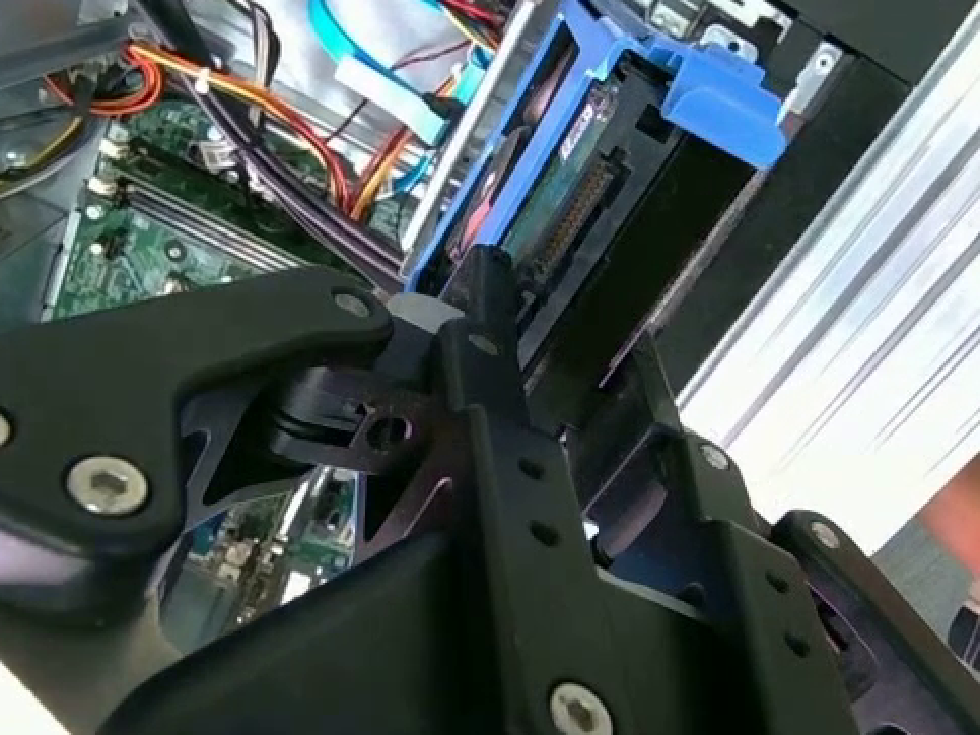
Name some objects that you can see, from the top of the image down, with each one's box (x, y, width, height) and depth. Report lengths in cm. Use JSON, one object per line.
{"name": "green circuit board", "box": [503, 81, 116, 203], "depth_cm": 13.9}
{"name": "green circuit board", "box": [51, 207, 207, 112], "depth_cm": 42.1}

